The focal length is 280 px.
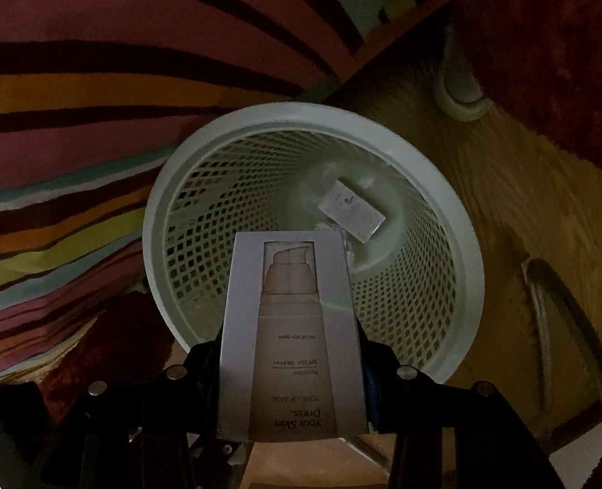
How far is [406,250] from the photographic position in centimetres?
31.9

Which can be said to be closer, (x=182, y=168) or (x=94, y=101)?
(x=94, y=101)

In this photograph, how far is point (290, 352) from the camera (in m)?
0.085

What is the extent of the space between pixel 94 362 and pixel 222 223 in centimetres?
25.5

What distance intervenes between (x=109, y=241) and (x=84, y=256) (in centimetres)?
2.6

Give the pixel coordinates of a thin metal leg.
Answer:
(541, 318)

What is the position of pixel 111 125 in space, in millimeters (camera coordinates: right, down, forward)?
(-85, -55, 94)

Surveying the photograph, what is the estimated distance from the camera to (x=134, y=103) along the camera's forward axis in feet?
0.307

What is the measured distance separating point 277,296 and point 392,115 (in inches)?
12.31

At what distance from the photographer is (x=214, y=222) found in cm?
26.2

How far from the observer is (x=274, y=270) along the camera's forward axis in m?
0.106

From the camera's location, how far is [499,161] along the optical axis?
28.5 cm

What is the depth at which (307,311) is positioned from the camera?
9.5 cm

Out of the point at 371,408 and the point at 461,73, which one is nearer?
the point at 371,408

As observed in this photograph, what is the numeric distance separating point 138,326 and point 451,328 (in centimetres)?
38.4

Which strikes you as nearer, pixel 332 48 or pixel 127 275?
pixel 332 48

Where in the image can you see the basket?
(466, 236)

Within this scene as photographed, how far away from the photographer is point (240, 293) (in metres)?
0.100

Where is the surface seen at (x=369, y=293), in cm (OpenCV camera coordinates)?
(8.9, 6.2, 34.0)
